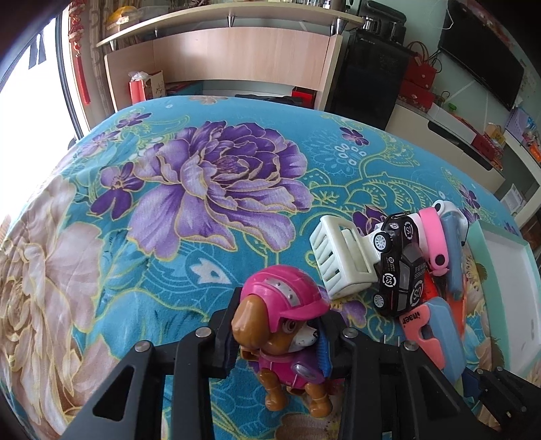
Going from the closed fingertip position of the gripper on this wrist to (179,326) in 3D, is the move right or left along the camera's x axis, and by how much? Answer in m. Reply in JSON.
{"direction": "left", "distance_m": 0.060}

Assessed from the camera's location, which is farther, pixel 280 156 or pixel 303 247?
pixel 280 156

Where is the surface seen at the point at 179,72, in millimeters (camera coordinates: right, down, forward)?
(-678, -1178, 1007)

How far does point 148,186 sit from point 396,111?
1319 millimetres

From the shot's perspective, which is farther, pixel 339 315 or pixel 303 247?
pixel 303 247

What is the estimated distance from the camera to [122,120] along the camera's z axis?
0.256 meters

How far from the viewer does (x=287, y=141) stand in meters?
0.237

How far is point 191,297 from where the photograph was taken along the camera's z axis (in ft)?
0.410

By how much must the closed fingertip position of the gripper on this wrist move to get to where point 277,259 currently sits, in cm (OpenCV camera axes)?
(0.3, -2.0, 1.9)

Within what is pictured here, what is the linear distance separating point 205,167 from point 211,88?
161.2 centimetres

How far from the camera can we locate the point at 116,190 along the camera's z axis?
0.545 ft

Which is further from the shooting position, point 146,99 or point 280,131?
point 146,99

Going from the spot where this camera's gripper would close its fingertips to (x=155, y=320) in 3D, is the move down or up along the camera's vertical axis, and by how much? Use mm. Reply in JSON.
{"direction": "down", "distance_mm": 18}

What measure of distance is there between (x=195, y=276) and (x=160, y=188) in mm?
102

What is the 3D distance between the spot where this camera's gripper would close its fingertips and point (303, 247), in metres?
0.045

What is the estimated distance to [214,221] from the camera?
0.533 ft

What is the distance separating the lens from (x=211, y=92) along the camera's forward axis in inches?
51.31

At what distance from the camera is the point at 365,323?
130 mm

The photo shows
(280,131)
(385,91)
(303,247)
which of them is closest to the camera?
(303,247)

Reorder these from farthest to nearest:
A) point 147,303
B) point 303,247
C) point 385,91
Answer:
point 385,91
point 303,247
point 147,303

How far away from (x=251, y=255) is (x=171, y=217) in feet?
0.255

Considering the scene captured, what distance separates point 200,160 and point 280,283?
0.583 feet

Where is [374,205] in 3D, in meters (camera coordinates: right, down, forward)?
(0.105, -0.035, 0.198)

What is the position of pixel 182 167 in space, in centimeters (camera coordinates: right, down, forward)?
(-9.7, -7.5, 19.4)

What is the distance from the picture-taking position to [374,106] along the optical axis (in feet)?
2.977

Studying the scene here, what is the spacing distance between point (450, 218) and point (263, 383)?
196 mm

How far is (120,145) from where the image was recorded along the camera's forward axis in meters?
0.210
